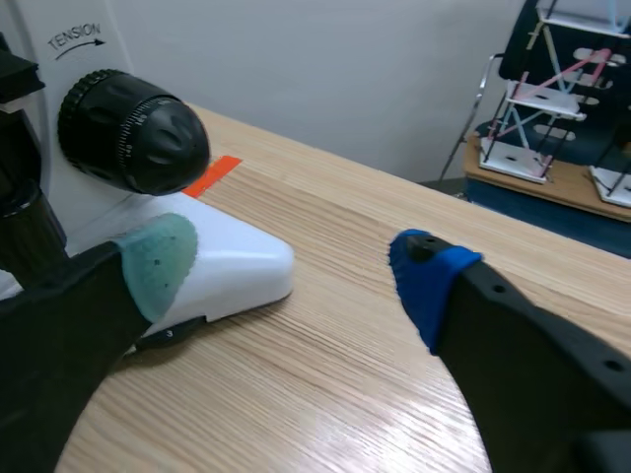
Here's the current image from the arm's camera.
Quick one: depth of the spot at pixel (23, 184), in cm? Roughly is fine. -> 14 centimetres
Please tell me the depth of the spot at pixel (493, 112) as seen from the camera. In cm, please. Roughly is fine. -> 125 centimetres
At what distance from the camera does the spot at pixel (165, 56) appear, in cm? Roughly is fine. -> 93 centimetres
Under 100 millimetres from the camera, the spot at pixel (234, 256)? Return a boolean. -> false
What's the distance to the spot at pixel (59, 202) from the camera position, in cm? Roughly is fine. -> 19 centimetres
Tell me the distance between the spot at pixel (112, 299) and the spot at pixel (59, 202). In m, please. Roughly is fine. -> 0.13 metres
